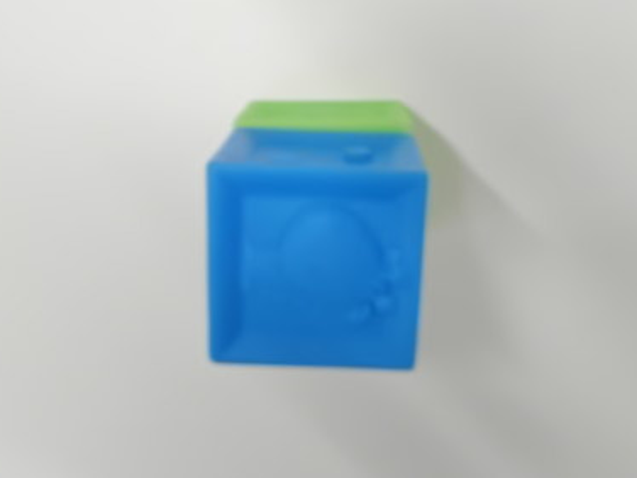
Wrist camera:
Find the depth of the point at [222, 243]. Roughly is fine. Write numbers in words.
Eight inches
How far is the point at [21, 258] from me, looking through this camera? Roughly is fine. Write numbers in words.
Thirteen inches
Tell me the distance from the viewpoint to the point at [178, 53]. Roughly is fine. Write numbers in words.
Twelve inches
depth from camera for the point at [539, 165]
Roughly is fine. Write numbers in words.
Twelve inches
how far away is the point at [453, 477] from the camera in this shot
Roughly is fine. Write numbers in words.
Fourteen inches
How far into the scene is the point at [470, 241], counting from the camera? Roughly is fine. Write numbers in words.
Twelve inches
